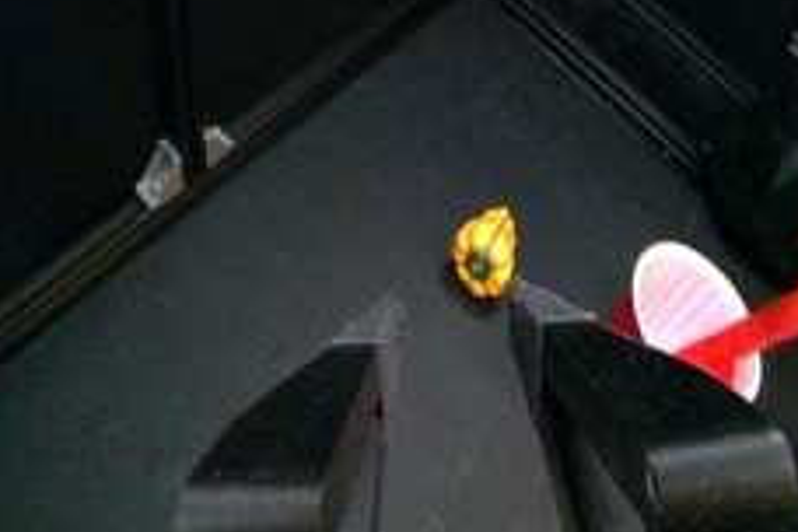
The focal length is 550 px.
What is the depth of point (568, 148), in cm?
61.0
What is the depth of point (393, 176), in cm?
52.2
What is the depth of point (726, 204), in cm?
60.6
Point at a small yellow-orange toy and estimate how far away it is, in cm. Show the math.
Location: (484, 250)
Opposite edges: (453, 252), (512, 252)
Size in the image = 512 - 453 = 59 px
Actual size ≈ 5.0 cm
Distance from the camera = focal length · actual size / size in the image = 550 · 5.0 / 59 = 46.6 cm
